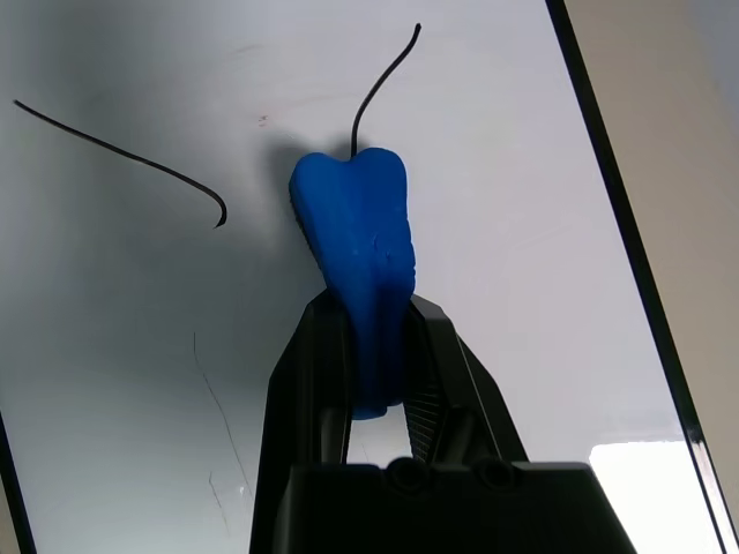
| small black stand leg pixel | Not in the image. |
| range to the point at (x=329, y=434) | 8.1 centimetres. |
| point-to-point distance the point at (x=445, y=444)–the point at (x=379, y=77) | 13.7 centimetres. |
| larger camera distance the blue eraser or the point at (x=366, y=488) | The blue eraser. |
